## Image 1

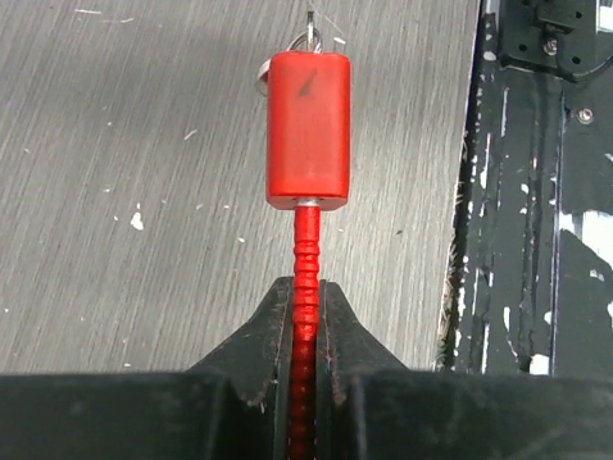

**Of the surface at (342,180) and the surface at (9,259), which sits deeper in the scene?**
surface at (9,259)

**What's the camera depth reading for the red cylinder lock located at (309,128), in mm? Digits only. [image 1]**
103

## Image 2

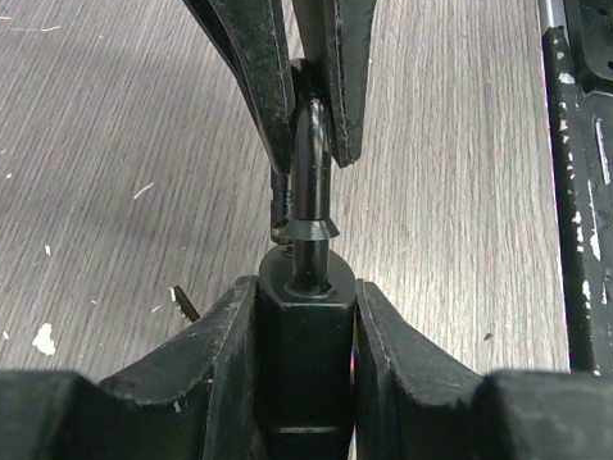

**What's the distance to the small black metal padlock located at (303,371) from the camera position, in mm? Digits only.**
115

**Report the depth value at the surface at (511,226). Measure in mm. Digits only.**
216

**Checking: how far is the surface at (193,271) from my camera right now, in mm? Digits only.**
187

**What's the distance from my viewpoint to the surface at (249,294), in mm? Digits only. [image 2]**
126

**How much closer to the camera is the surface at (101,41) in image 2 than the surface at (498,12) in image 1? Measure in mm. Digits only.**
145

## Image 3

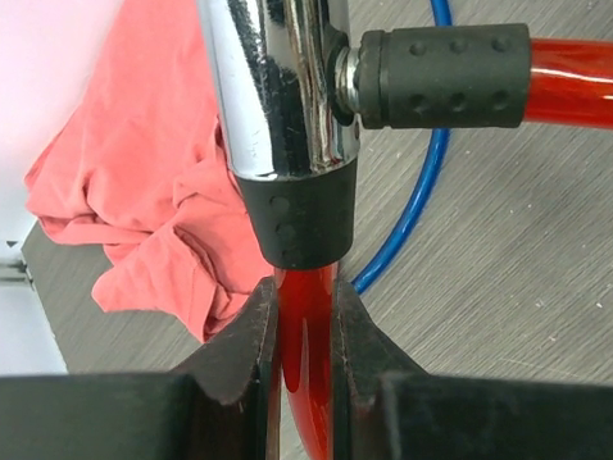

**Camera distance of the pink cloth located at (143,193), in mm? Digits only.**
522

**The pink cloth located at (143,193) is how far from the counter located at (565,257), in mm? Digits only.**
396

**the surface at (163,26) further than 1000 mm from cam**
no

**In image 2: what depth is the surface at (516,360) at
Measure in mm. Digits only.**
189

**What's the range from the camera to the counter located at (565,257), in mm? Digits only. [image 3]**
314

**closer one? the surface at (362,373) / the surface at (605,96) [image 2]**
surface at (362,373)

